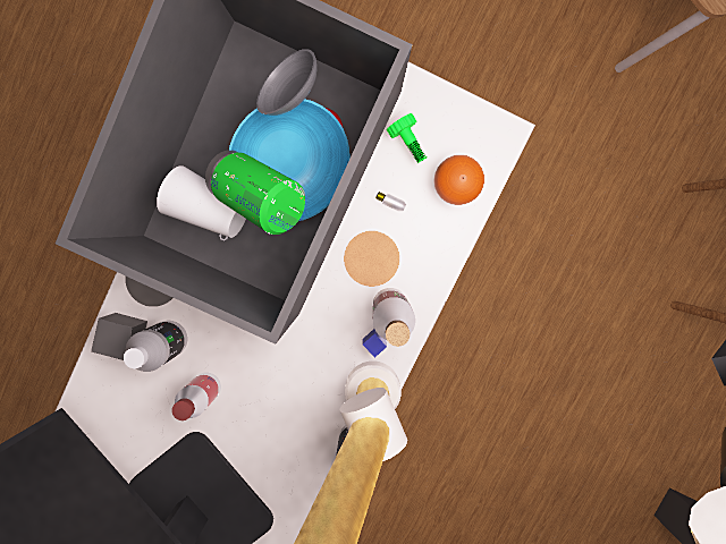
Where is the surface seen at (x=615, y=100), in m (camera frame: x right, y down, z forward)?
(0.800, -0.545, 1.627)

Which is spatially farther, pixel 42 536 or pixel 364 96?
pixel 364 96

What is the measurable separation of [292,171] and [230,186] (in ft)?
0.56

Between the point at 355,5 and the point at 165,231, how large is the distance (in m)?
1.13

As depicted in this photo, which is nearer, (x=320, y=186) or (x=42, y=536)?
(x=42, y=536)

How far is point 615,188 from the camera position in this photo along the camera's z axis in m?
1.65

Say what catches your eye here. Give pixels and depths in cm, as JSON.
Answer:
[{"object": "block", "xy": [374, 343], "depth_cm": 82.3}, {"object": "jar", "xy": [255, 190], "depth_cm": 60.7}, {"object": "cup", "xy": [196, 203], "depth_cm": 69.3}, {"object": "bolt", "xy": [407, 135], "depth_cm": 80.1}]

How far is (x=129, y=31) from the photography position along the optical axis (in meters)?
1.63

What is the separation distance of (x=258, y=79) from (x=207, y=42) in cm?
9.6

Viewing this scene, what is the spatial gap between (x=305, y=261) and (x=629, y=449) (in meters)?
1.58

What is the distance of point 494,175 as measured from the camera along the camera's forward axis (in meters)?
0.84

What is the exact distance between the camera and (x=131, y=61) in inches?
24.21

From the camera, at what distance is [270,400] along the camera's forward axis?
87.7 centimetres

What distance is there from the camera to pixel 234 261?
0.85 meters

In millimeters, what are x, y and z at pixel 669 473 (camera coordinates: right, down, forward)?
(1038, 681, 1735)

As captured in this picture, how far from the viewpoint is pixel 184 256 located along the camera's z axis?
0.84 meters

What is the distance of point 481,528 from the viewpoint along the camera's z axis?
1762mm

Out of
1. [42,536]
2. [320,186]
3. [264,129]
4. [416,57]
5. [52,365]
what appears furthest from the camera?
[52,365]
